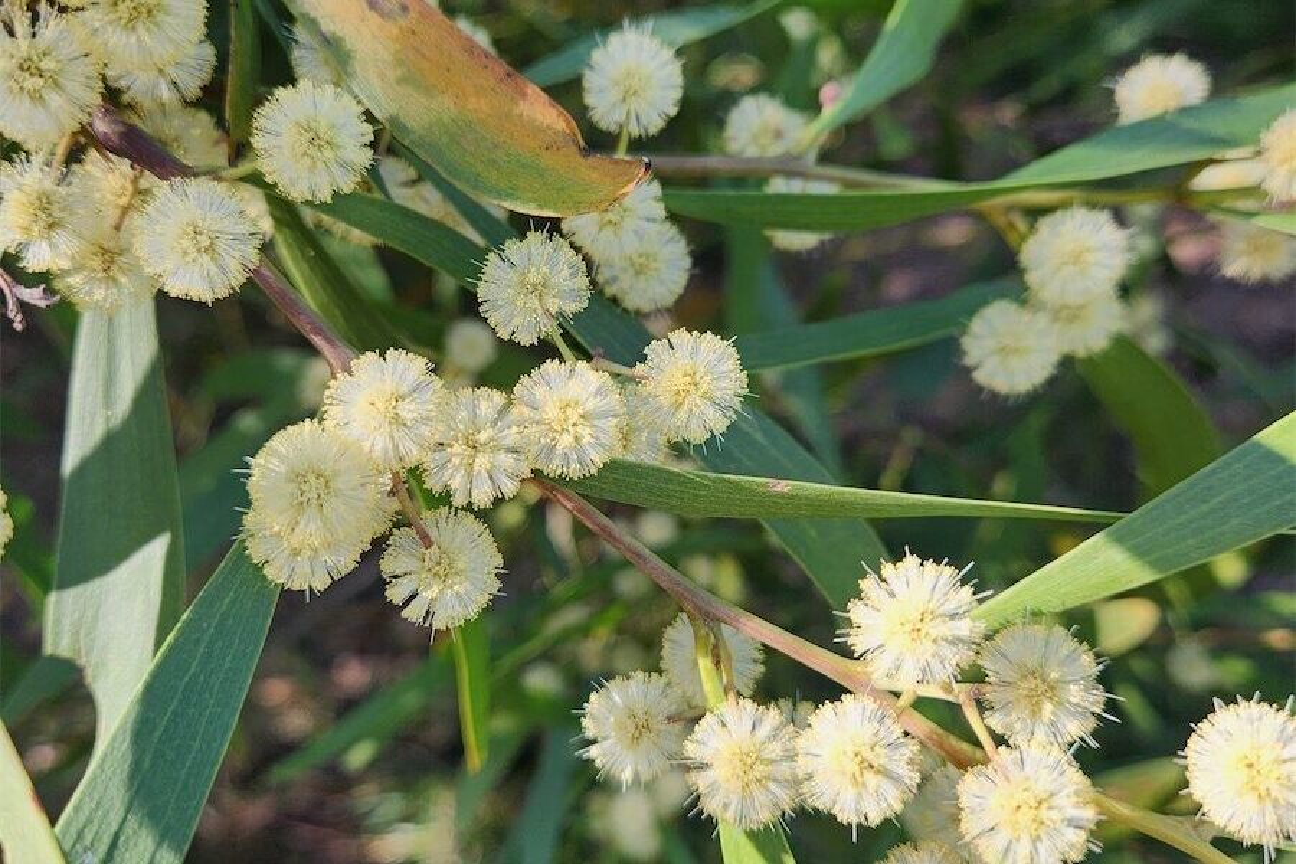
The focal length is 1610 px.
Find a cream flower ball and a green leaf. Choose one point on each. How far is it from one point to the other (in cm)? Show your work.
Cream flower ball: pixel (913, 622), depth ≈ 12.4 cm
Green leaf: pixel (791, 496), depth ≈ 13.1 cm
Offset across the image ≈ 1.3 cm
Depth offset = 13.1 − 12.4 = 0.7 cm
Distance = √(offset across the image² + depth offset²) = √(1.3² + 0.7²) = 1.5 cm
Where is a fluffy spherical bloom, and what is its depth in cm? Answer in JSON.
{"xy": [313, 506], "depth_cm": 11.9}
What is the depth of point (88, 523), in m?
0.154
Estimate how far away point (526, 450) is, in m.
0.125
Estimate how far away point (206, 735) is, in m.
0.131
